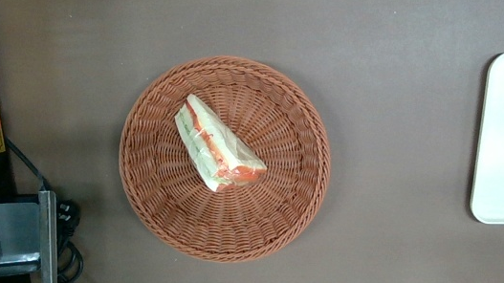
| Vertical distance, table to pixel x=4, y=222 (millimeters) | 67 |
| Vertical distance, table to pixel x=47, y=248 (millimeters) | 78 |
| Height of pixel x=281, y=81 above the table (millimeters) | 54 |
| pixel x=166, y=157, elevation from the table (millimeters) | 15 |
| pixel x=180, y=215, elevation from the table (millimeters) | 21 |
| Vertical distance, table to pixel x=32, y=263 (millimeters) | 57 |
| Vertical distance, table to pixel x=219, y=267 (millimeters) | 0 |
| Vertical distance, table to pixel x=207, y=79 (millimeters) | 33 |
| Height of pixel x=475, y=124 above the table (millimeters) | 0 |
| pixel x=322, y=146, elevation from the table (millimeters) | 56 |
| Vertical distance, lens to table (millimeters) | 557 |
